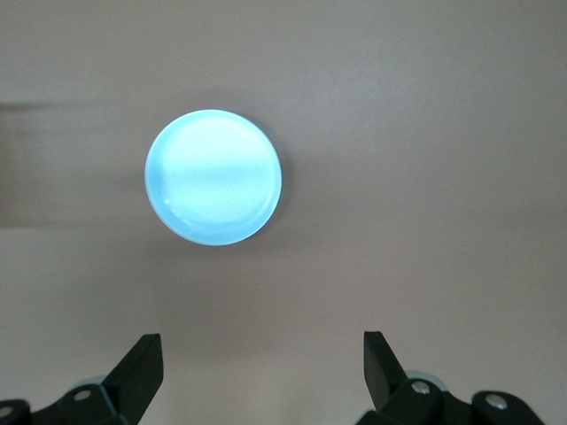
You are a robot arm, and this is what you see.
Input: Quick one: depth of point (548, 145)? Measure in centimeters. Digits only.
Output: 47.2
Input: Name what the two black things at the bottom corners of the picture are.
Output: Gripper fingers
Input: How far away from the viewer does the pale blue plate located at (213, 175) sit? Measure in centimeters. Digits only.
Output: 48.5
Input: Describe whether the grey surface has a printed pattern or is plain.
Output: The grey surface is plain, with only soft shadows and reflections on it.
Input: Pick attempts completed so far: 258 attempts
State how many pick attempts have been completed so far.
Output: 258 pick attempts have been completed so far.
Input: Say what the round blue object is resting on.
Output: The round blue object is on a plain grey surface.
